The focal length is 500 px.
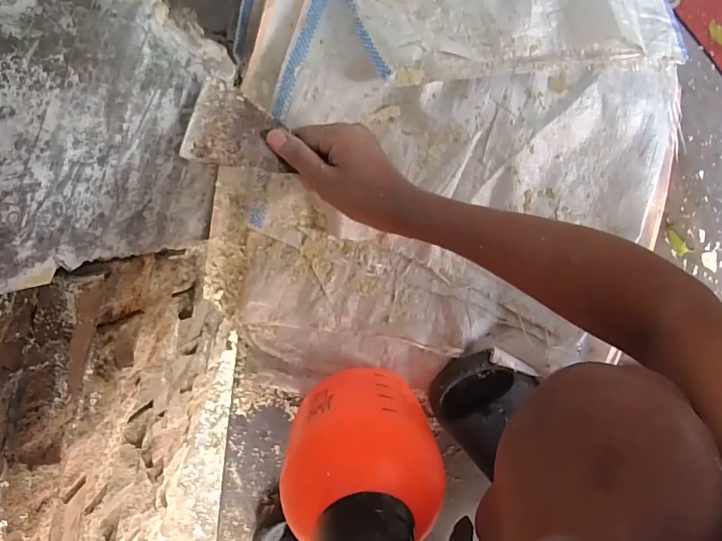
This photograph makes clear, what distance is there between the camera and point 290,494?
369 millimetres

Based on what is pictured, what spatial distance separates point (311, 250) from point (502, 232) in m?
0.23

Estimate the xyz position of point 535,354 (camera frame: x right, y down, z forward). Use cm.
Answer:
(19.5, 9.0, 52.0)

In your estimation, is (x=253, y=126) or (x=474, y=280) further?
(x=474, y=280)

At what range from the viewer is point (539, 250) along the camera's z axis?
331 mm

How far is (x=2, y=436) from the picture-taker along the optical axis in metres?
0.29

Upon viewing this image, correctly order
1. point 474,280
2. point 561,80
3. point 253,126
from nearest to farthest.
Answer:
point 253,126 → point 561,80 → point 474,280

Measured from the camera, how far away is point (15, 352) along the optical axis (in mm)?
281

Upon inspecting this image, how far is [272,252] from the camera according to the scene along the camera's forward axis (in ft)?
1.71

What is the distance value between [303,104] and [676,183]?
467mm

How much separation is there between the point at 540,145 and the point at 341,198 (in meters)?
0.23

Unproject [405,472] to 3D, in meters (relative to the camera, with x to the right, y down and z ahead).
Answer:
(0.040, 0.159, 0.371)

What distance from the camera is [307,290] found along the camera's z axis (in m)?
0.53

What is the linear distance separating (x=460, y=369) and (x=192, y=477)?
996 millimetres

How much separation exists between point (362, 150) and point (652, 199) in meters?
0.34

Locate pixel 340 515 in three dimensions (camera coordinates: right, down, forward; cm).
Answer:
(-0.9, 17.3, 32.0)

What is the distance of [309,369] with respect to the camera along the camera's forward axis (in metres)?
0.55

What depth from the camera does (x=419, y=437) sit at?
1.297 ft

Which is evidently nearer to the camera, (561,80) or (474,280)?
(561,80)

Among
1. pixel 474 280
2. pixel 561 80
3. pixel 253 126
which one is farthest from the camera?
pixel 474 280

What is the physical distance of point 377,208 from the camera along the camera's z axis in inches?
15.88

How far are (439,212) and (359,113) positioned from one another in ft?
0.55
